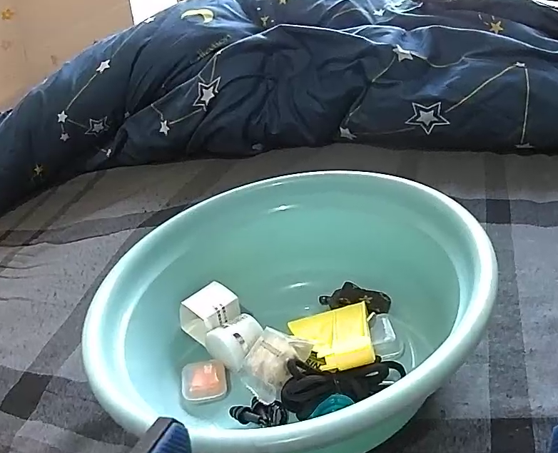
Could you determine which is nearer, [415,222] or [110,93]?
[415,222]

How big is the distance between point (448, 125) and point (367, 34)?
0.645 ft

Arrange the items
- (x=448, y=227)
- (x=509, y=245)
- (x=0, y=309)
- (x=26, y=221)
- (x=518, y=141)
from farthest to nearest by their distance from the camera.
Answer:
(x=26, y=221) > (x=0, y=309) > (x=518, y=141) > (x=509, y=245) > (x=448, y=227)

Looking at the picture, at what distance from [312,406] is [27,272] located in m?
0.609

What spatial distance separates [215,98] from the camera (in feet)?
2.127

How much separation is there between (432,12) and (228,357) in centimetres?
61.9

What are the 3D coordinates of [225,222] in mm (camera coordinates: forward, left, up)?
(372, 45, 4)

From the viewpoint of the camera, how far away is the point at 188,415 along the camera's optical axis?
290mm

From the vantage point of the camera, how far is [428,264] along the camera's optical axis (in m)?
0.271

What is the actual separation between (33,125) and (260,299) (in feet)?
2.449

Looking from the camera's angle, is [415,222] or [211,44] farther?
[211,44]

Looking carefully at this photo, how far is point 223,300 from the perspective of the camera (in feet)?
1.114

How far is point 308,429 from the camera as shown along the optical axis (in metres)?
0.166

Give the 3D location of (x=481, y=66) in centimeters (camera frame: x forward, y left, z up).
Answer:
(52.2, -25.8, 22.6)

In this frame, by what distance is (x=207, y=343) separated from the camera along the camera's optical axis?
0.324 meters

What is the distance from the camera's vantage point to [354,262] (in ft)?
1.095

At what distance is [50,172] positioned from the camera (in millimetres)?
889

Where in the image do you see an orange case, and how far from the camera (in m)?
(203, 380), 0.308 m
